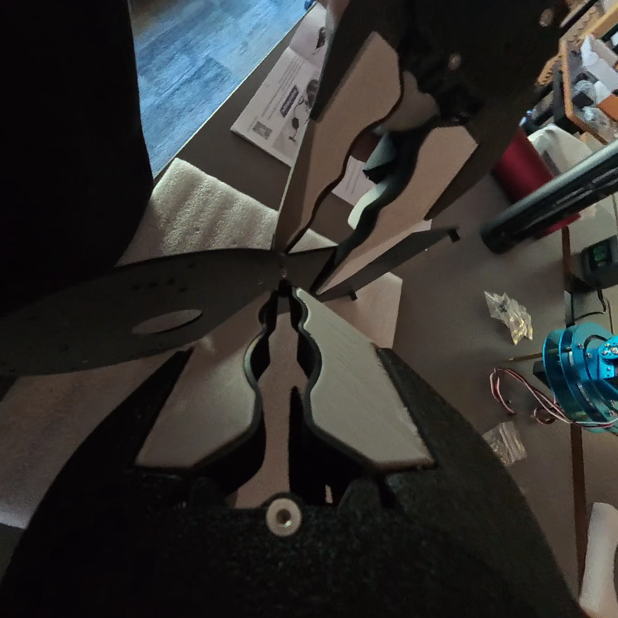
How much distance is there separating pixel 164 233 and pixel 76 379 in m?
0.139

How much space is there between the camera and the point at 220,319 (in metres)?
0.194

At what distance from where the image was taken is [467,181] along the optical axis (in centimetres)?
15.6

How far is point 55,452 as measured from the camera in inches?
7.18

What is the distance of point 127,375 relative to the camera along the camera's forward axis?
0.216 m

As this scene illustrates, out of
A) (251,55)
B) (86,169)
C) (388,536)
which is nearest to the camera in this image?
(388,536)

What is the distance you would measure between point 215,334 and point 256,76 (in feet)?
1.418

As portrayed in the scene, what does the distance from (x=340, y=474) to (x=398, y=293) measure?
12.55 inches

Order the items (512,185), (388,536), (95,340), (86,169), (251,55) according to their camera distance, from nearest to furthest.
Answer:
(388,536), (95,340), (86,169), (512,185), (251,55)

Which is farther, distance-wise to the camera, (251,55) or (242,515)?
(251,55)

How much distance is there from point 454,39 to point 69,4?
0.157m

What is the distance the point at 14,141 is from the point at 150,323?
0.101 metres

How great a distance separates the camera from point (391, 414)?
2.95 inches

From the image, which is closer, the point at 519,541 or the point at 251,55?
the point at 519,541

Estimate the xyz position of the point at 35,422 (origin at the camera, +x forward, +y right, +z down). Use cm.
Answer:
(18.3, -18.0, 7.5)

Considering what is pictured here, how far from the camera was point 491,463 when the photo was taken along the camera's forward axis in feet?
0.214

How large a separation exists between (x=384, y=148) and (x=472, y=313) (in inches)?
12.17

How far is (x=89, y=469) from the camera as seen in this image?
2.28 inches

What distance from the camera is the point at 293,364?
277 mm

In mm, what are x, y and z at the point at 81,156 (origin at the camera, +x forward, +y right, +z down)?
(167, -129, -86)

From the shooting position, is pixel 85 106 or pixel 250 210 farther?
pixel 250 210

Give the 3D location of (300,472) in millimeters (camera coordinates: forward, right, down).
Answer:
(242, -8, 134)

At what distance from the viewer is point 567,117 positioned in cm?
225.1
